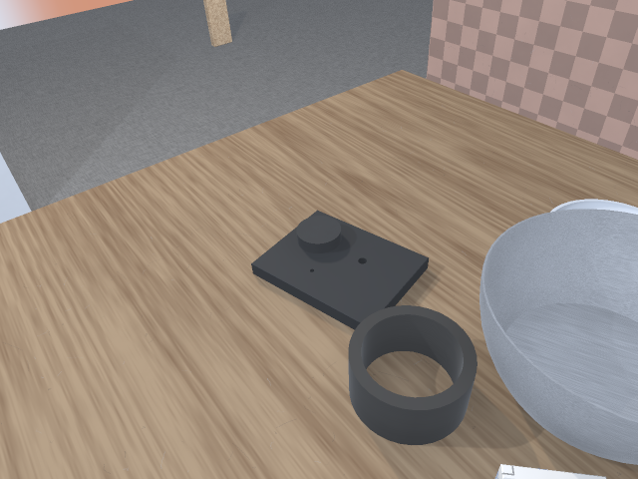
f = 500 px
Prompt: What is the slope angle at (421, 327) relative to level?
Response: 90 deg

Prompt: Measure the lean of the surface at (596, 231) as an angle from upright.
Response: 8 deg

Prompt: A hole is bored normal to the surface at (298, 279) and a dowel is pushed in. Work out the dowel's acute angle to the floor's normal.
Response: 0 deg

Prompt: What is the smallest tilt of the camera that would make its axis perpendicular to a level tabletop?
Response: 50 deg

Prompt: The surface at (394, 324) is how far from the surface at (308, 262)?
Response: 12.9 cm

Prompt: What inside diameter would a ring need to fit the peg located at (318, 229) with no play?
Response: 4.7 cm

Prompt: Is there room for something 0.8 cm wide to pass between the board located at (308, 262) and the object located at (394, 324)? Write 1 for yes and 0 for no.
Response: 1

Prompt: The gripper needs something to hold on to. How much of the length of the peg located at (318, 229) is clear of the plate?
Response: 1.3 cm

